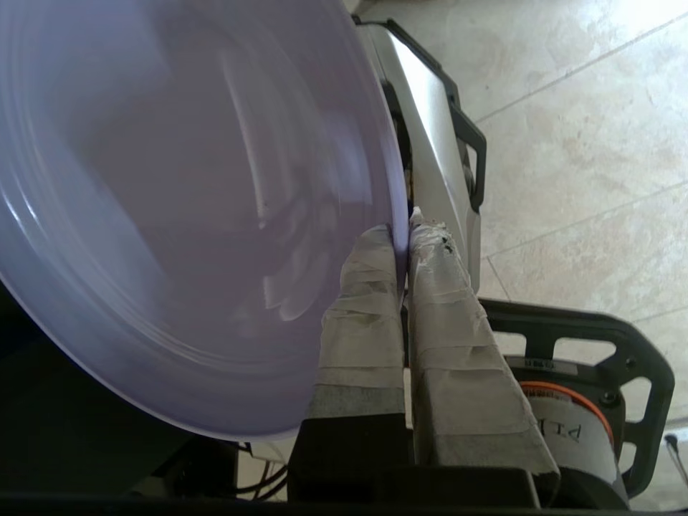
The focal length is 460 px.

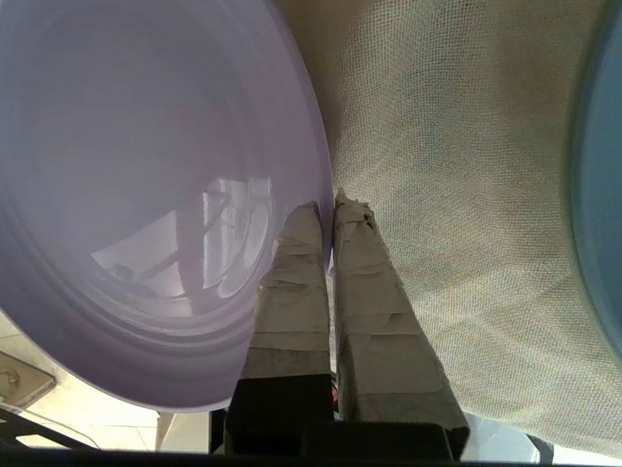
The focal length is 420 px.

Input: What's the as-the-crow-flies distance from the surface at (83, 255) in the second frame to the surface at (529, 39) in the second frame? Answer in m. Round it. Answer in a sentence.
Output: That's roughly 0.21 metres.
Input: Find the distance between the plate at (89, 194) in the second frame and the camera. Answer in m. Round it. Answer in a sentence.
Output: The camera is 0.20 metres from the plate at (89, 194) in the second frame.
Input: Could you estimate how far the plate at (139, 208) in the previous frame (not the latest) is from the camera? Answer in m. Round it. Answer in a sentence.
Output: I'd say 0.21 metres.
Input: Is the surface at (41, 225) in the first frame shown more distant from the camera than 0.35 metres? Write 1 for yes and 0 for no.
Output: 0
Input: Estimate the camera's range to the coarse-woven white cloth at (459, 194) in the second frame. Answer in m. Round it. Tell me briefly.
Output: Estimated at 0.11 metres.
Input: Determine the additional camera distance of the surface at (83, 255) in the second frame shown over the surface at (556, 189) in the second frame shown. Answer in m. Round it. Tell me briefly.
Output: 0.11 metres more distance.
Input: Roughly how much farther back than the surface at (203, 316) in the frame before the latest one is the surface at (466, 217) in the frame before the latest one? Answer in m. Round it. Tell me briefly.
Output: Around 0.66 metres deeper.
